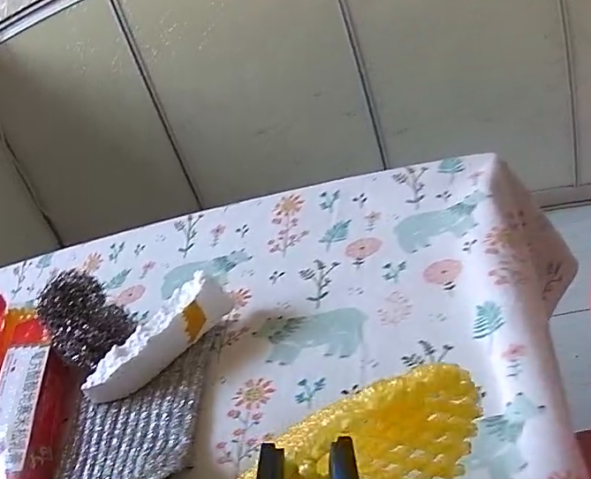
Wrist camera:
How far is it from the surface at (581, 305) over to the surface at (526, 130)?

Roughly 35.5 centimeters.

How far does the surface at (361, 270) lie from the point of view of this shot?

The surface at (361, 270) sits about 33.0 centimeters away.

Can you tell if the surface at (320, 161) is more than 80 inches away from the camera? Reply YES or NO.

NO

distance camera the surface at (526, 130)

Its depth is about 98.8 centimeters.

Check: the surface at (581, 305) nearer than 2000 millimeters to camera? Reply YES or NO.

YES

